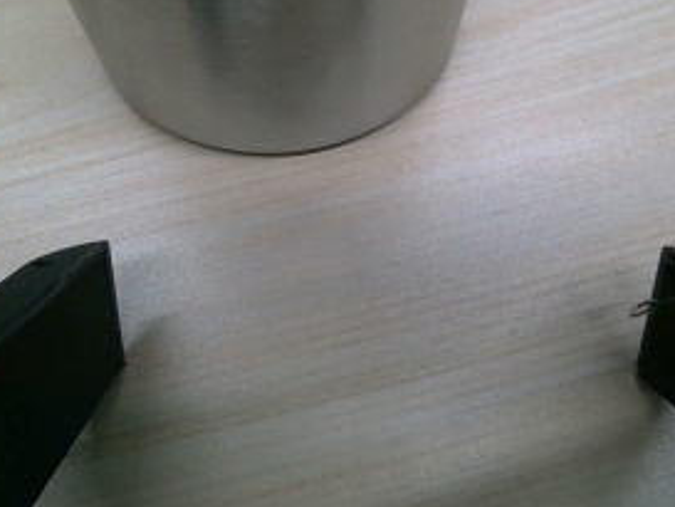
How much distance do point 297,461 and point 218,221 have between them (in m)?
0.048

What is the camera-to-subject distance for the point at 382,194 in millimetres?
111

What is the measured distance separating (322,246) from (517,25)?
77 millimetres

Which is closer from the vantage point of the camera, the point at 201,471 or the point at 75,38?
the point at 201,471

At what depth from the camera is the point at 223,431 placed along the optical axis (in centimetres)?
9.1

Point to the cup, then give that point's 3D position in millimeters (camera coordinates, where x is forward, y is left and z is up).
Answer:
(265, 40), at (87, 12, 35)

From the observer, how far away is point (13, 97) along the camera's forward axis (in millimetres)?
122

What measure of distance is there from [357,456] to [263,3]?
74 mm

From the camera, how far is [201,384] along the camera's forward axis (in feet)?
0.309

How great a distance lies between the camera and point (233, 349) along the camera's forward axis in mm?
97

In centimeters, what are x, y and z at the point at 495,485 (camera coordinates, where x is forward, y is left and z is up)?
(8.8, -2.5, -3.7)

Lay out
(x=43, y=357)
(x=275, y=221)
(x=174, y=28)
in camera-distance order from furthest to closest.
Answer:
(x=275, y=221) > (x=174, y=28) > (x=43, y=357)

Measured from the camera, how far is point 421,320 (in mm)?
99

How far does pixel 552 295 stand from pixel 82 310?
80 millimetres

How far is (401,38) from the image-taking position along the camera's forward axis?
0.097 m

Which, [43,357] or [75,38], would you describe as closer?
[43,357]

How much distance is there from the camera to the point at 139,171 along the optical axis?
0.371 ft

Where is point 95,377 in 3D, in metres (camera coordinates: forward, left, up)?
(0.078, 0.035, -0.018)
